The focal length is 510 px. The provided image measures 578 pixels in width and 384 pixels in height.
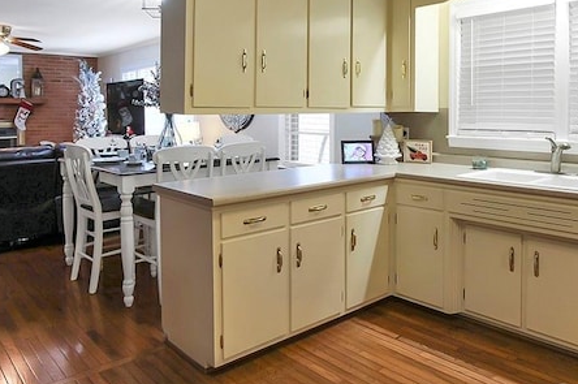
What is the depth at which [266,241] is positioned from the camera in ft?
8.79

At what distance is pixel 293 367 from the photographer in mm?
2640

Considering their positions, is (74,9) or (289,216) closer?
(289,216)

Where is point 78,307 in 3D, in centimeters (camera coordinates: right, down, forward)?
(-138, 76, 356)

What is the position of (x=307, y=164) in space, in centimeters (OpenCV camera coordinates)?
(20, -28, 513)

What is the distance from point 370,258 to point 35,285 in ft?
8.33

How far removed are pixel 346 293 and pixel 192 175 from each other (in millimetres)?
1401

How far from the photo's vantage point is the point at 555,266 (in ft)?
8.52

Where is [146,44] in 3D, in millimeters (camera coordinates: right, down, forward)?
(-2232, -2321, 8104)

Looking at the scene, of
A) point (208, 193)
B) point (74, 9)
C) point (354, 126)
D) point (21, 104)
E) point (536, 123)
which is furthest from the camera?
point (21, 104)

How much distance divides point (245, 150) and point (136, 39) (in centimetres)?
478

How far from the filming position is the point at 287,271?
110 inches

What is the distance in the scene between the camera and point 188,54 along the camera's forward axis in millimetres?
2654

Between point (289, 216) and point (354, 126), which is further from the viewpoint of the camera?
point (354, 126)

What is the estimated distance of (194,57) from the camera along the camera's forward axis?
105 inches

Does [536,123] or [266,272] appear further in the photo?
[536,123]

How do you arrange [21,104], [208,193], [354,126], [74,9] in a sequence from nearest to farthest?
1. [208,193]
2. [354,126]
3. [74,9]
4. [21,104]

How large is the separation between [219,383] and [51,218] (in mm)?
3376

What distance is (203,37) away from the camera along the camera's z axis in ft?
8.86

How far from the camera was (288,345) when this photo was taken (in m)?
2.87

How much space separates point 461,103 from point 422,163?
20.5 inches

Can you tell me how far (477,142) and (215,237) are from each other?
6.68 feet

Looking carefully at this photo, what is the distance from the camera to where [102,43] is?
8.24m
